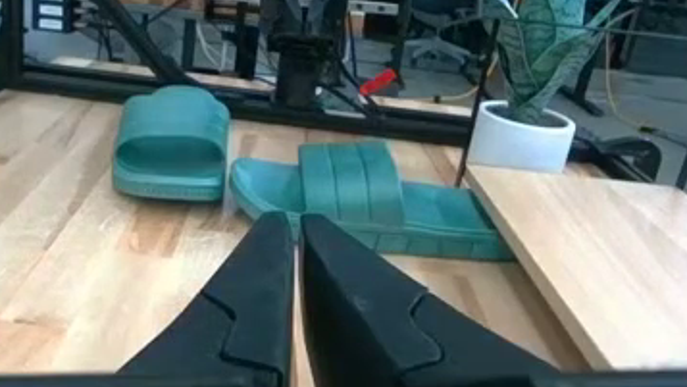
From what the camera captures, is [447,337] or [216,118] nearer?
[447,337]

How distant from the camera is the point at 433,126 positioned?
783 mm

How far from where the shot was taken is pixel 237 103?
2.433 feet

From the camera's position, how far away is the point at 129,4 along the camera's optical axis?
1.635 m

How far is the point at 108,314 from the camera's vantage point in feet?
1.225

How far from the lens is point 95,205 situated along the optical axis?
49.1cm

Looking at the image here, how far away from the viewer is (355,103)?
0.781 m

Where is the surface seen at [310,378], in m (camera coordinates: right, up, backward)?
(-0.020, -0.102, -0.364)

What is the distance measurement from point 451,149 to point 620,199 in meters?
0.219

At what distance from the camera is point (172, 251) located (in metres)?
0.453

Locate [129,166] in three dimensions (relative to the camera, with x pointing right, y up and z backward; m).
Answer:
(-0.180, 0.022, -0.511)

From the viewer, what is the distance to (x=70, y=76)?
74.0 centimetres

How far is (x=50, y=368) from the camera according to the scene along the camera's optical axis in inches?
12.75

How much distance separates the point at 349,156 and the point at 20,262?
26.4 centimetres

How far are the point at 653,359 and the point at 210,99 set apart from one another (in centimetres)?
41.5

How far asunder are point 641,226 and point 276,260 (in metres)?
0.507

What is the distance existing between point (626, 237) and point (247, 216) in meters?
0.287

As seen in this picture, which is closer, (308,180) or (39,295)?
(39,295)

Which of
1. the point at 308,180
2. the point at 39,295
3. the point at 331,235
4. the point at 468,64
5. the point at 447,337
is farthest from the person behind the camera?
the point at 468,64

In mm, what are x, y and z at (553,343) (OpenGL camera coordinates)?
(132, -95, -441)

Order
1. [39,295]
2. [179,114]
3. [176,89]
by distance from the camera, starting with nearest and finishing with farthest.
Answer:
1. [39,295]
2. [179,114]
3. [176,89]

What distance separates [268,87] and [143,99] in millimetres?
262
